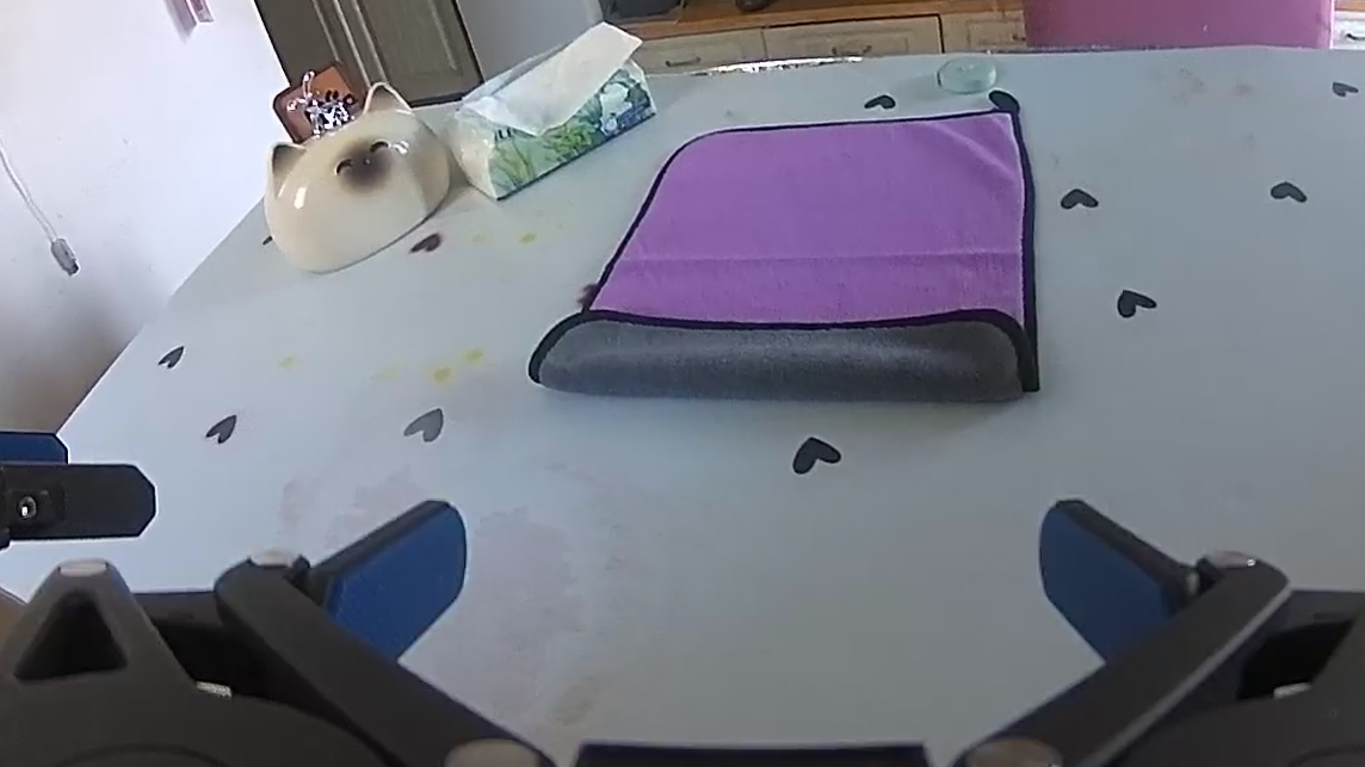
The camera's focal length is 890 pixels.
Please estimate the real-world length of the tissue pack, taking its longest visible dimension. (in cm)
18.0 centimetres
